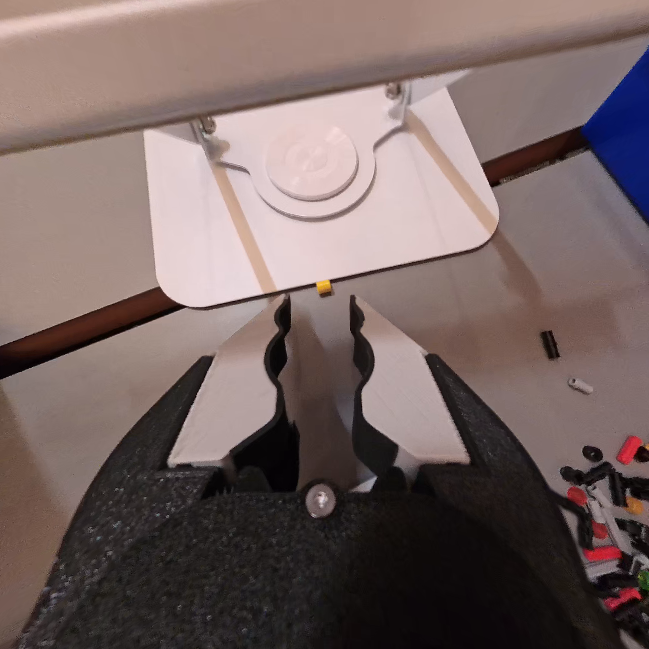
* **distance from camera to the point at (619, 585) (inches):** 5.1
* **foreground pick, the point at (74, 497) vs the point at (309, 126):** point at (74, 497)
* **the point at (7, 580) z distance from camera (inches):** 5.4
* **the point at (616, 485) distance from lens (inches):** 5.5
